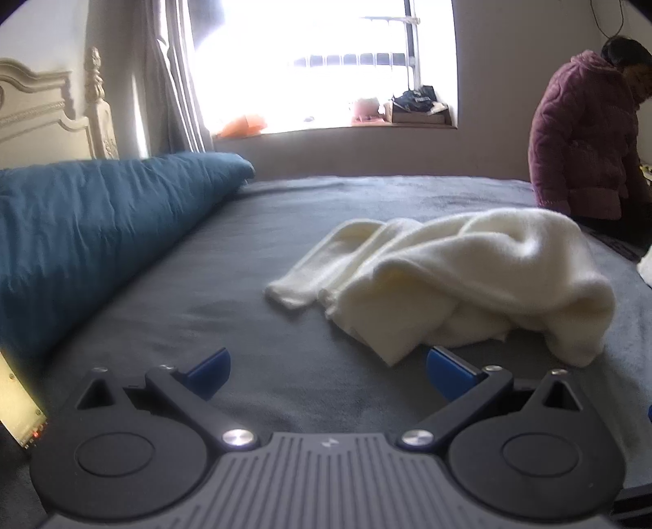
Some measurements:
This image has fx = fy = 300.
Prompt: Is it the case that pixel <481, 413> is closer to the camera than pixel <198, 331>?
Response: Yes

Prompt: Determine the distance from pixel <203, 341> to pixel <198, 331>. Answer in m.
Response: 0.026

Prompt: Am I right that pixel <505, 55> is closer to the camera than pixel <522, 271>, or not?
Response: No

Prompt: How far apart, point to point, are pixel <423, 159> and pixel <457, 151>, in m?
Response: 0.206

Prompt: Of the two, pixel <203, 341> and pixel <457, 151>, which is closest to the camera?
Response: pixel <203, 341>

